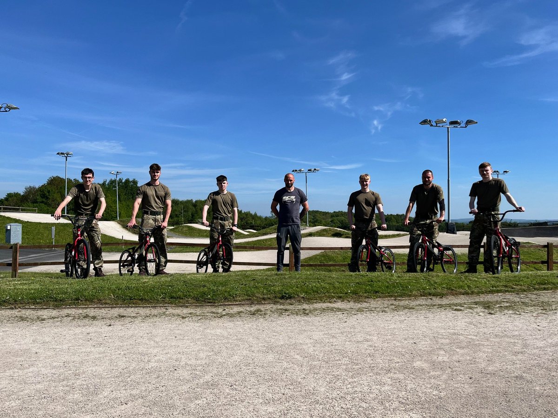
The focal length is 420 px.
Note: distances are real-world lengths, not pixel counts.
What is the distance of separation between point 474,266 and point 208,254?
5672 millimetres

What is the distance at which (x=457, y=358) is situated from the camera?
3.65 metres

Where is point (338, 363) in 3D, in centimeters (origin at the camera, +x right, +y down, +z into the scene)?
(50, 129, 353)

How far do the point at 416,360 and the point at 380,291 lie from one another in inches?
120

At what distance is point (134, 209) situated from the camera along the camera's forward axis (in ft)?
27.0

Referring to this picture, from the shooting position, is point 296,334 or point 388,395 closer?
point 388,395

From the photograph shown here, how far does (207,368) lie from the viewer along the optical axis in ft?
11.3

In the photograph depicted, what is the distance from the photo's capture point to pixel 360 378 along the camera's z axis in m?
3.20

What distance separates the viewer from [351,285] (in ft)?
22.5

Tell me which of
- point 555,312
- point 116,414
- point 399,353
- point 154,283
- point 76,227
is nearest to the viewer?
point 116,414

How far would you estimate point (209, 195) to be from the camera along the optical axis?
9.10m

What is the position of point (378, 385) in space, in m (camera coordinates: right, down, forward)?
(0.72, 1.28, 3.07)

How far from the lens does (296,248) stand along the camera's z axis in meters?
9.27

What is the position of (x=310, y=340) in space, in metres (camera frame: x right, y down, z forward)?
(0.32, 1.32, 4.23)

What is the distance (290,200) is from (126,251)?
3.62 m

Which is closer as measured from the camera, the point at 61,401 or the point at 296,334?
the point at 61,401

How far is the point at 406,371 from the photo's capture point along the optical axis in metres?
3.34

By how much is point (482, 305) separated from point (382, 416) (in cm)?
392

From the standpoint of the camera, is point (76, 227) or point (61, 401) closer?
point (61, 401)

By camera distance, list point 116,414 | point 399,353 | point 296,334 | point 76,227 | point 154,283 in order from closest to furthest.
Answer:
1. point 116,414
2. point 399,353
3. point 296,334
4. point 154,283
5. point 76,227

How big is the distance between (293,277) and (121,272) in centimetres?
375

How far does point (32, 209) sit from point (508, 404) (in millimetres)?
74073

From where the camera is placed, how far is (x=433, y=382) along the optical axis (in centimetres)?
312
